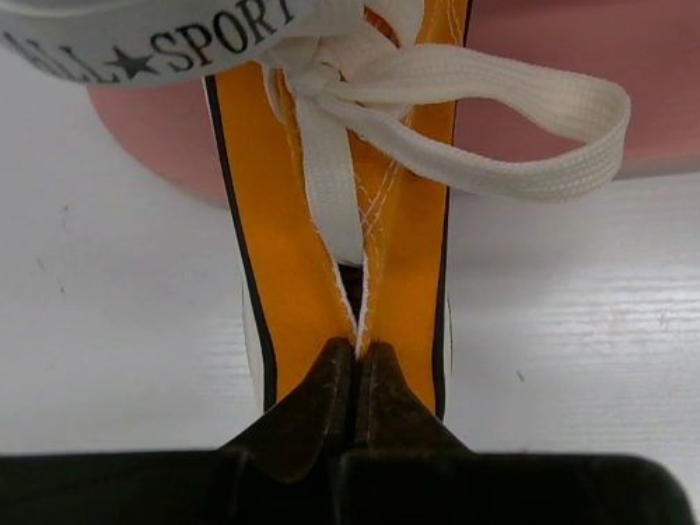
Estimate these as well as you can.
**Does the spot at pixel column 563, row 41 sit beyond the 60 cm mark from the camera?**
Nope.

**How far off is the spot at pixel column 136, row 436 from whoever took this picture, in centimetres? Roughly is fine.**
About 26 cm.

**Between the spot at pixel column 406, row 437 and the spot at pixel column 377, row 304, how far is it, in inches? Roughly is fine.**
About 2 in.

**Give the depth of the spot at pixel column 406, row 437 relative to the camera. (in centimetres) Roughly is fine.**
About 8 cm.

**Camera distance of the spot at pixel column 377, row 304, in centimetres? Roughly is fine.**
About 14 cm.

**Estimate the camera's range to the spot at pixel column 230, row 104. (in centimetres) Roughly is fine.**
About 14 cm.

